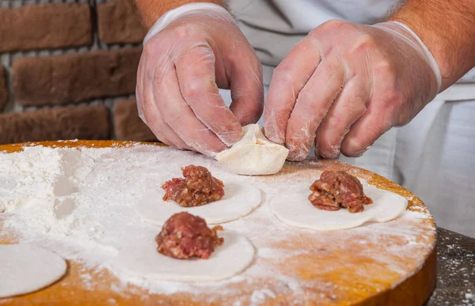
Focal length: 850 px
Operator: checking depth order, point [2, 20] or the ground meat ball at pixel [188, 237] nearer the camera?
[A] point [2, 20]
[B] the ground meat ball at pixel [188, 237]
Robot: B
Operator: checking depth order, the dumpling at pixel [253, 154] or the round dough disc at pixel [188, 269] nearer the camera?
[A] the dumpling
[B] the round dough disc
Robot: B
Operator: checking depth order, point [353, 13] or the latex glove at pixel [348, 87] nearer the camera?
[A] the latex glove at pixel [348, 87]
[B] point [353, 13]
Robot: A
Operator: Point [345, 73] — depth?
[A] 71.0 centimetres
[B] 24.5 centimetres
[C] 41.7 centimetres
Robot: A
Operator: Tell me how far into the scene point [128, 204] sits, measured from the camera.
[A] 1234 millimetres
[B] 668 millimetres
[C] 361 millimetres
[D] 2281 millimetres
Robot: B
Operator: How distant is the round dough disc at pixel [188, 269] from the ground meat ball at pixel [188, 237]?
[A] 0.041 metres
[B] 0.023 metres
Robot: B
